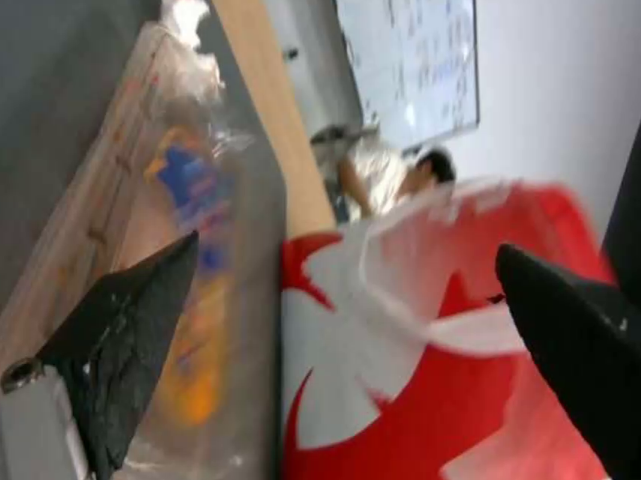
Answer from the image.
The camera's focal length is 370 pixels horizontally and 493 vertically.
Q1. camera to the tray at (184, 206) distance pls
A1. Maybe 26.0 centimeters.

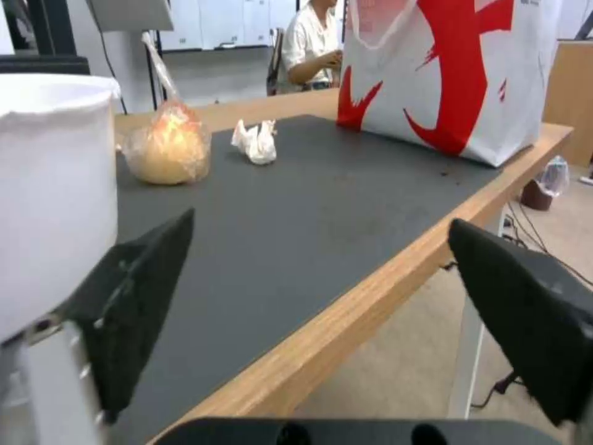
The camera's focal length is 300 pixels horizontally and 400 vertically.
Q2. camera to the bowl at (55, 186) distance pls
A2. Maybe 16.0 centimeters.

